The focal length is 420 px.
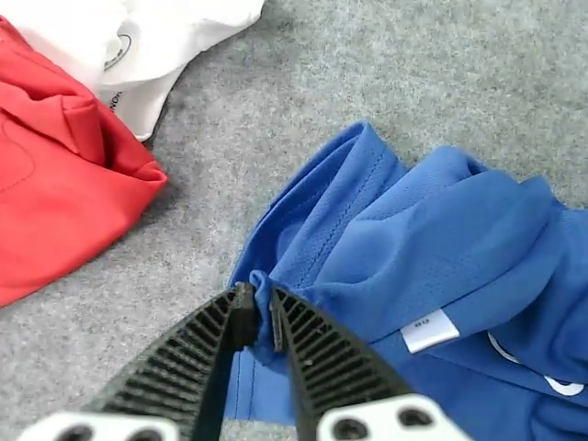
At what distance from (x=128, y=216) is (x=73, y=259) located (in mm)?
40

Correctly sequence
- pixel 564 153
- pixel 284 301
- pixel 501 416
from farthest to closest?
pixel 564 153 > pixel 501 416 > pixel 284 301

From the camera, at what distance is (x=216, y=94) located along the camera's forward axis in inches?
8.47

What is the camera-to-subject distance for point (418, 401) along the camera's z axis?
0.251 feet

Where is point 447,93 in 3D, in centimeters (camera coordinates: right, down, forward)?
(8.0, -6.0, 20.4)

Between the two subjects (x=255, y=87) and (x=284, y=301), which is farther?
(x=255, y=87)

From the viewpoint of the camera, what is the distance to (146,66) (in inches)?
8.06

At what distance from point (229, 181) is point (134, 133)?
2.17 inches

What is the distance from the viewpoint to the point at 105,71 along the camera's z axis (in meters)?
0.197

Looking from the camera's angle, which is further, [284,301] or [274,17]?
[274,17]

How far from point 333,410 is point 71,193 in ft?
0.531

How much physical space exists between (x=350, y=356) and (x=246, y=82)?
0.524ft

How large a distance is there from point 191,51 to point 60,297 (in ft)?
0.462

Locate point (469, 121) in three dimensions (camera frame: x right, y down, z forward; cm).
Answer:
(9.0, -4.6, 20.2)

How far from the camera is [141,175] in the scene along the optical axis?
7.23 inches

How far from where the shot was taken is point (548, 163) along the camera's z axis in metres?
0.198

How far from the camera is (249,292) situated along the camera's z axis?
0.128 m

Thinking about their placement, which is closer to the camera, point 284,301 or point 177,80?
point 284,301

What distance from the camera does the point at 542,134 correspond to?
0.199 meters

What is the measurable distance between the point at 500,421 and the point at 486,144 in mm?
123

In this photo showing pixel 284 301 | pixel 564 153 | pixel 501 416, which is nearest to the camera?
pixel 284 301

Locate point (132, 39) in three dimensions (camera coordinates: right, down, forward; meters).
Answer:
(-0.074, -0.087, 0.206)

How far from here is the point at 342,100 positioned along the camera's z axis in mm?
208
